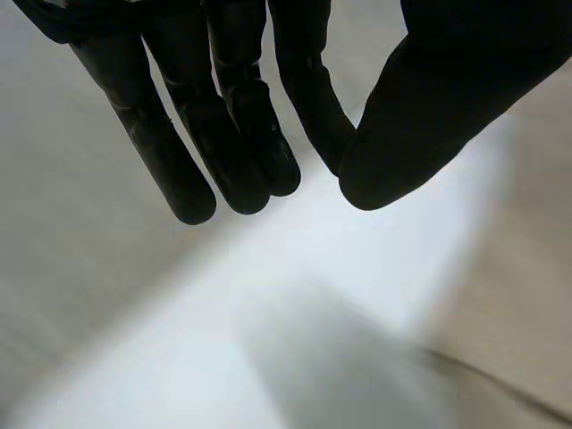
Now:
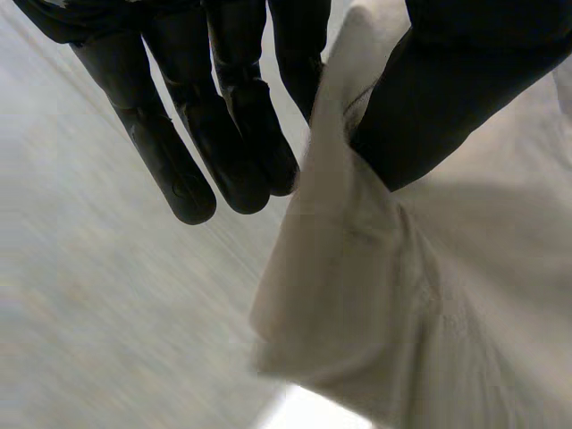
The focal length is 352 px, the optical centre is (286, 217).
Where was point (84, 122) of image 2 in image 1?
out of view
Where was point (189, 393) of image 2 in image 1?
[111, 210]
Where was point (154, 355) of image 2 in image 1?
[65, 156]
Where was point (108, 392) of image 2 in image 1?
[0, 190]
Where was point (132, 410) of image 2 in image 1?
[35, 216]
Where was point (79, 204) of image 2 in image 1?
out of view
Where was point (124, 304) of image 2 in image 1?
[21, 80]
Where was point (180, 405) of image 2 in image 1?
[98, 221]
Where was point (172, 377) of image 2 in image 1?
[88, 187]
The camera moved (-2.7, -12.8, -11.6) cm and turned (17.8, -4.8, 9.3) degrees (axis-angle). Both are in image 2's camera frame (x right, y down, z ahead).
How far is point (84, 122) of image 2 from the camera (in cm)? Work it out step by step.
Match in image 1: out of view, so can't triangulate
Estimated depth ≈ 63.9 cm
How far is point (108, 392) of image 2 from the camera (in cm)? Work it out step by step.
Match in image 1: (0, 190)
Lens distortion: small
Corrected for the turn = (0, 190) rotated by (-17.8, 4.8, -9.3) degrees = (43, 343)
Disparity in x = 43 - 108 = -65 px
Pixels from centre = 43 - 286 = -243 px
Depth = (focal length · move right - pixels from centre · move ahead) / disparity = (352 · (-2.7) - (-243) · (-11.6)) / (-65) = (-950.4 - 2818.8) / (-65) = -3769.2 / (-65) = 58.0 cm
